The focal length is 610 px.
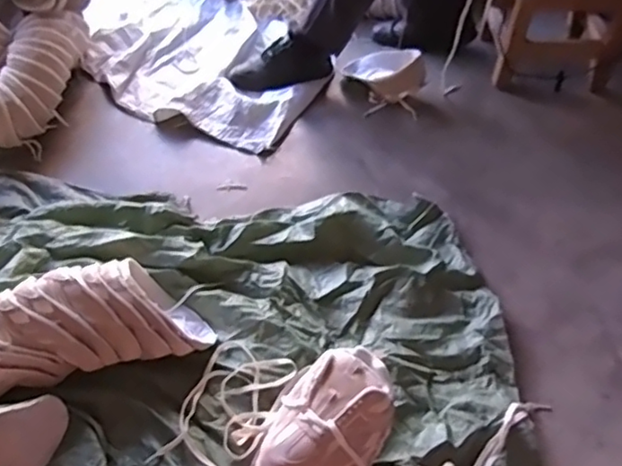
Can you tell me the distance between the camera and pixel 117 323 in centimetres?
97.9

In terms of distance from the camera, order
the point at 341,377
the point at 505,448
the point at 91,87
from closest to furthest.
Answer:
the point at 341,377
the point at 505,448
the point at 91,87

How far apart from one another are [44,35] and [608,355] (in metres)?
1.38

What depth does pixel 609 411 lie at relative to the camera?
1.11 m

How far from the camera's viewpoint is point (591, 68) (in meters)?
1.67

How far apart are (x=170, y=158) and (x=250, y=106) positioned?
251 millimetres

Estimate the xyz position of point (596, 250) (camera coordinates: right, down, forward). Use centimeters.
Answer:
(56.4, 3.5, 134.2)

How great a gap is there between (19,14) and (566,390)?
152.3cm

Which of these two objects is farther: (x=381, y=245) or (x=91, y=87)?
(x=91, y=87)

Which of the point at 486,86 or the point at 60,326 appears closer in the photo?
the point at 60,326

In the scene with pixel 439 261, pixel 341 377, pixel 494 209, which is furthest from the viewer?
pixel 494 209

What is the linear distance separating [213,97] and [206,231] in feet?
1.53

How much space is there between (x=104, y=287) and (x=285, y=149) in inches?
25.97

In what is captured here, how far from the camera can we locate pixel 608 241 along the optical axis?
4.439ft

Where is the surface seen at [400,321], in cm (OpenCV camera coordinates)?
(15.4, 16.2, 114.4)

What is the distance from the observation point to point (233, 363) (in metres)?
1.05

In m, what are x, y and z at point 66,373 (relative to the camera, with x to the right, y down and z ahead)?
(-0.416, 0.238, 0.978)

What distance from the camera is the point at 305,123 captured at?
1.56 m

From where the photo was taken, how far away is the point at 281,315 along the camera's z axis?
1.11 meters

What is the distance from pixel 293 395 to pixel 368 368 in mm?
126

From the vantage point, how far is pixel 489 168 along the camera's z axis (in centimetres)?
147.9

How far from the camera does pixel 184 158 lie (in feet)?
4.68
